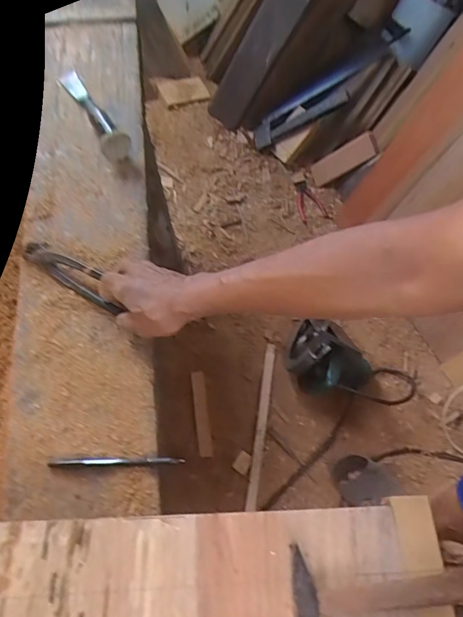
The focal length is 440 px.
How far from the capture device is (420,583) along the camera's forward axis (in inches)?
15.93

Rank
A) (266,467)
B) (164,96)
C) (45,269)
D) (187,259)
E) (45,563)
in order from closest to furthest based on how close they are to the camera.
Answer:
(45,563)
(45,269)
(266,467)
(187,259)
(164,96)

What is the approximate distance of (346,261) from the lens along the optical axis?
1.160ft

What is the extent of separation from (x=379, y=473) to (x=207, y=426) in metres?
0.433

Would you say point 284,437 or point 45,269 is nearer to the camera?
point 45,269

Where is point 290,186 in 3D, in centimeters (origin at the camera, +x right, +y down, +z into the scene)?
(18.7, -38.7, 139.6)

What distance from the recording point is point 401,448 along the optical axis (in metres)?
1.111

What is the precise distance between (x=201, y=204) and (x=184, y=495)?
32.16 inches

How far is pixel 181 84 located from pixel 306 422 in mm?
1092

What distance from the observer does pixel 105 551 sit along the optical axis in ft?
1.371

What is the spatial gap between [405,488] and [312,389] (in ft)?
1.061

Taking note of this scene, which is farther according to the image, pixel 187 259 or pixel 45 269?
pixel 187 259

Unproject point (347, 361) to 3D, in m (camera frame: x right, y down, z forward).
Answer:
(0.285, 0.132, 1.083)

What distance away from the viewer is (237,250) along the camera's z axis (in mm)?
1295

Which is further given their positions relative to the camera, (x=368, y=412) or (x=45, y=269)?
(x=368, y=412)

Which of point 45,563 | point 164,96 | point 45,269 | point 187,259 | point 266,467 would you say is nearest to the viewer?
point 45,563

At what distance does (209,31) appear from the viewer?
1.414m

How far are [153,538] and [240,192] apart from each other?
3.629 ft

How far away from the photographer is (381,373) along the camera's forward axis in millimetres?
1196

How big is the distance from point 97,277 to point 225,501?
68.6 centimetres

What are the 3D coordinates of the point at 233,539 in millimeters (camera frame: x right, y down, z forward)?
(2, 224, 427)

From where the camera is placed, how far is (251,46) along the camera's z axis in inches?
44.50

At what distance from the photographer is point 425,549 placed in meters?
0.438
